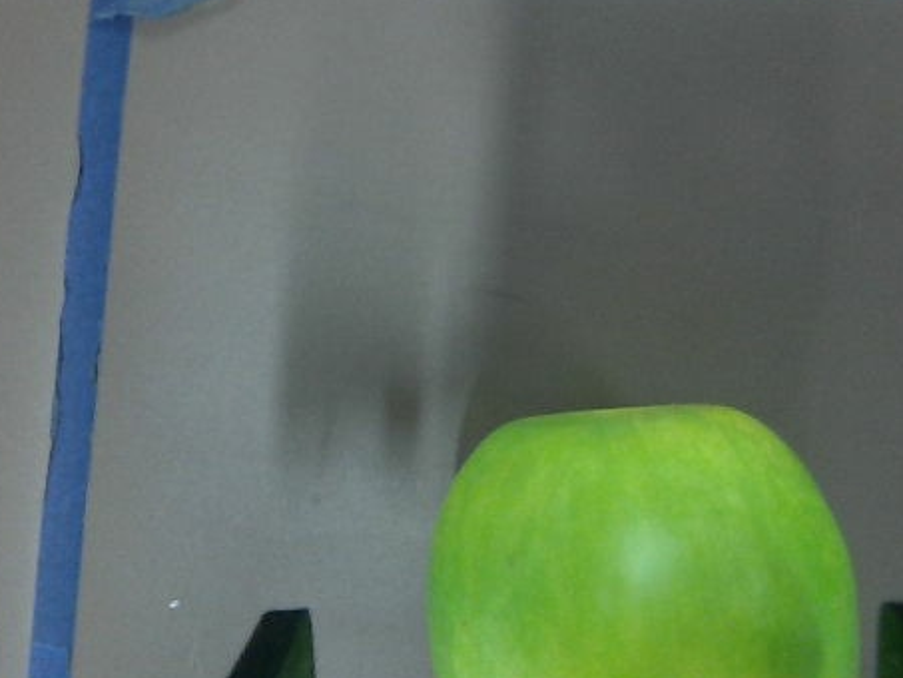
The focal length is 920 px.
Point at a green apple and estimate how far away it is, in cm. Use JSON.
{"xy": [642, 605], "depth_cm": 14.5}
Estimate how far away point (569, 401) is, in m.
0.218
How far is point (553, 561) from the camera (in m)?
0.151
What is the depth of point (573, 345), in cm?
21.7
